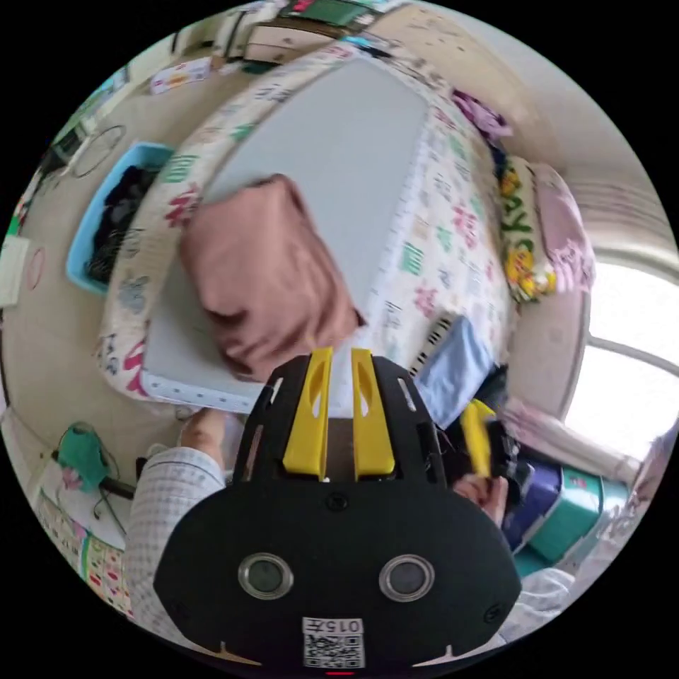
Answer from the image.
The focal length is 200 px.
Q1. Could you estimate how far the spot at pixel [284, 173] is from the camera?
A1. about 35.1 cm

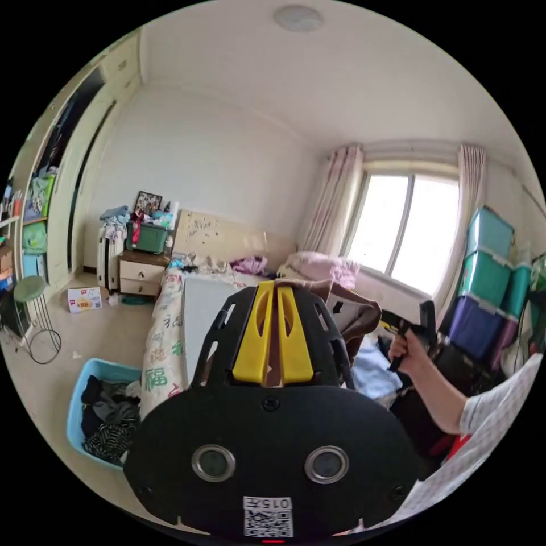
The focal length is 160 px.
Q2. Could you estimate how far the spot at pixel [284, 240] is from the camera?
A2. about 267.4 cm

